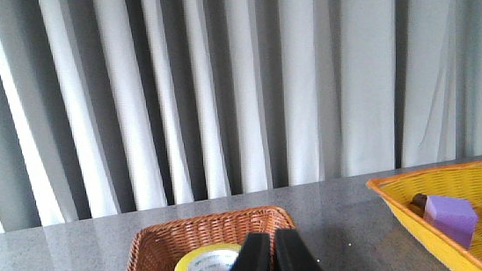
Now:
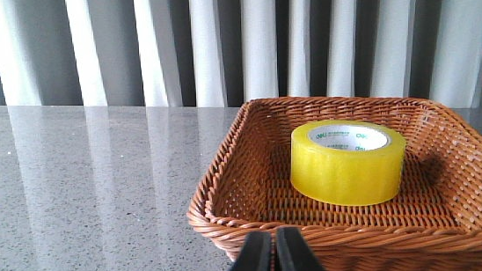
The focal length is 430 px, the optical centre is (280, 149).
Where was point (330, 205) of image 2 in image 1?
out of view
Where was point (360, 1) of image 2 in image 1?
[220, 114]
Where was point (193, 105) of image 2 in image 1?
[88, 216]
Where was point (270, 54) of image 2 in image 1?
[152, 165]
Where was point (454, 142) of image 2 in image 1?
hidden
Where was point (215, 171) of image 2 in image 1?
out of view
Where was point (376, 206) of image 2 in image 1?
out of view
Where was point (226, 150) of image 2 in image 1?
out of view
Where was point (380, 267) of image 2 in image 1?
out of view
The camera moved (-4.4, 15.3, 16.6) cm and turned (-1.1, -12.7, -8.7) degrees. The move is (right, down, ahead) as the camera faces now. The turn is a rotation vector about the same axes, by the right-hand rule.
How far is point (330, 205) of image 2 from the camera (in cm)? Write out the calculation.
In image 1: out of view, so can't triangulate
Estimated depth ≈ 39.8 cm
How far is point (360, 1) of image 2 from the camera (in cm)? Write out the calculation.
In image 1: (220, 114)
Lens distortion: small
With the camera's turn undone = (220, 114) rotated by (1.1, 12.7, 8.7) degrees = (322, 104)
Shift in y = 104 − 1 = 103 px
Pixels from centre = 104 − 149 = -45 px
Depth = (focal length × move down − pixels from centre × move ahead) / shift = (430 × 15.3 − (-45) × 16.6) / 103 = (6579 − (-747)) / 103 = 7326 / 103 = 71.1 cm
